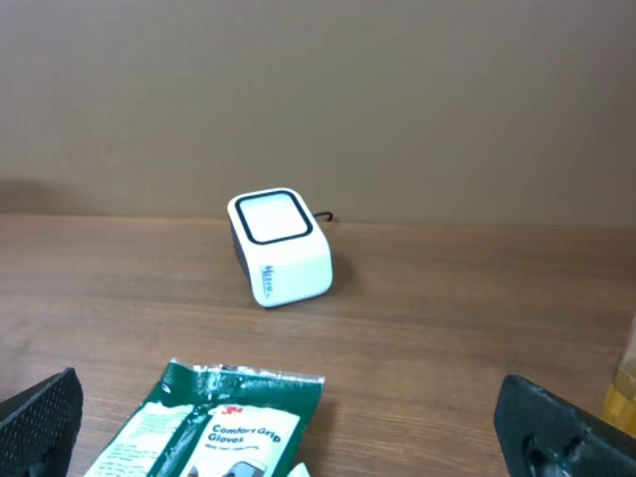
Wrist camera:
Length of the straight line joining the point at x=274, y=90 and the point at x=186, y=58? (in millimeters) Just the number.

132

The point at x=353, y=374 nearer to the lens than the point at x=410, y=265? Write 1 for yes and 0 for no.

1

Give me the range from the camera to the point at x=595, y=159. (in millimeters) Just the number.

557

